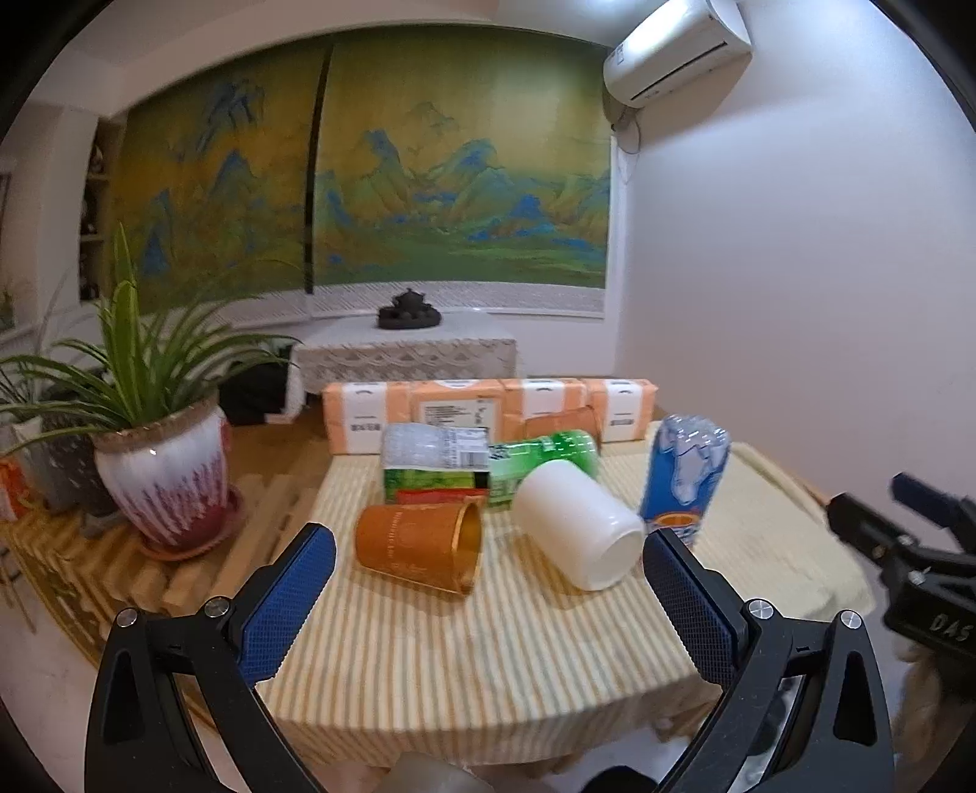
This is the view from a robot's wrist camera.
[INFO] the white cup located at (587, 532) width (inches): 2.6
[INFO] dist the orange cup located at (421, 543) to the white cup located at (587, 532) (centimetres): 11.3
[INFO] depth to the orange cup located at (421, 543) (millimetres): 236
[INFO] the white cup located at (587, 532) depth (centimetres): 24.4
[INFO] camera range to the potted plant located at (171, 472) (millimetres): 228
